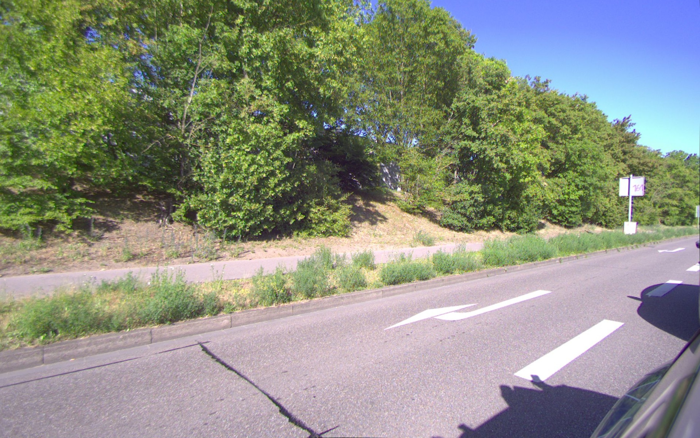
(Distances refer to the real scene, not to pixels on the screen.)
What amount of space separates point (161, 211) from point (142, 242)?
149 cm

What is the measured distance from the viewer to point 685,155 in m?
66.9

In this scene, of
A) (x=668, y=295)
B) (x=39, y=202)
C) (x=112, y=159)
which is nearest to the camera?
(x=668, y=295)

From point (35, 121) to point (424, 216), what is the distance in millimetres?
15209

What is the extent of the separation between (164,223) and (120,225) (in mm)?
1058

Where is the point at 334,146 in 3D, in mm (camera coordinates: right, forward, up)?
(-526, 17423, 3144)

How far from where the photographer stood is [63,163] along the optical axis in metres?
8.44

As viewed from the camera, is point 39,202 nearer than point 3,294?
No

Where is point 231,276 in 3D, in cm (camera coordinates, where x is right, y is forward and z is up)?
(-231, 734, -119)

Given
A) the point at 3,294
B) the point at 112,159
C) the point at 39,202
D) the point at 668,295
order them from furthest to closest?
the point at 112,159, the point at 39,202, the point at 668,295, the point at 3,294

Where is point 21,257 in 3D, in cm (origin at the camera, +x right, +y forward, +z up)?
(-639, 715, -81)

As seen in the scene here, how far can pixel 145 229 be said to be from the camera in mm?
9762

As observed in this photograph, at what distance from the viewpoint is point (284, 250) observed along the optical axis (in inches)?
417

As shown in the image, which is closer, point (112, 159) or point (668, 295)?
point (668, 295)

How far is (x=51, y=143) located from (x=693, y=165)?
9142 cm

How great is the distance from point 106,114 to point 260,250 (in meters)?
4.89

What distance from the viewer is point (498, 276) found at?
9332mm

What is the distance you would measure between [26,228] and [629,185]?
30.2 meters

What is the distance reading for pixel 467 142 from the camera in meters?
16.6

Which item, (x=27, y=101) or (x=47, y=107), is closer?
(x=47, y=107)

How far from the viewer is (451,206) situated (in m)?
18.8

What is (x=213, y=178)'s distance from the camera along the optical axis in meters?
10.4

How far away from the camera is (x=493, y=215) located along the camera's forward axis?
19.2m
